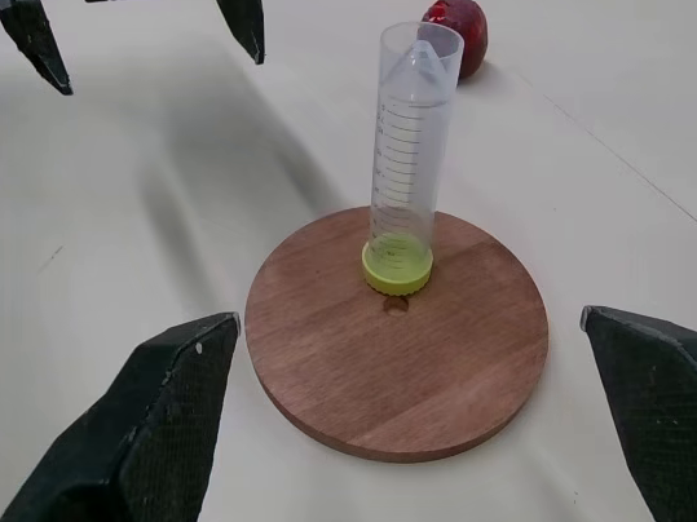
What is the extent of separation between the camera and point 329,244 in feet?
0.888

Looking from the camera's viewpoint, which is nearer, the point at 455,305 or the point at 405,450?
the point at 405,450

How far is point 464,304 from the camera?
0.244 metres

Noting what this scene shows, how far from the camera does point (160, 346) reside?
0.252 ft

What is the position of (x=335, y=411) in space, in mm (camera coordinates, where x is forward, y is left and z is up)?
(210, 5, -62)

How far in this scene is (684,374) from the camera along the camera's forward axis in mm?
68

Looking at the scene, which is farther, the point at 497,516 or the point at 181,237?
the point at 181,237

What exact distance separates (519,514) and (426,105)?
0.518 ft

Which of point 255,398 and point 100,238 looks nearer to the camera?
point 255,398

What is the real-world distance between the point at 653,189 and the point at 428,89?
0.230m

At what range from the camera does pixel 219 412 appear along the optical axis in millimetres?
92

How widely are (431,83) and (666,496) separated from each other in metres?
0.137

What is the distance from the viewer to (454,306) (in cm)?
24.3

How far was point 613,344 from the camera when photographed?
0.089 m

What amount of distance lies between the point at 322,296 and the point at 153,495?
18.8 centimetres

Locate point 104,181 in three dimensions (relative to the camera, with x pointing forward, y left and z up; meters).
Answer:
(0.330, 0.154, 0.050)

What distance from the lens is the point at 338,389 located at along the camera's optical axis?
217mm

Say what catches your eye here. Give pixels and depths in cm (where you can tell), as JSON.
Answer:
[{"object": "yellow-green cap", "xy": [396, 264], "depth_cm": 23.3}, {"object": "clear graduated tube", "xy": [406, 150]}]
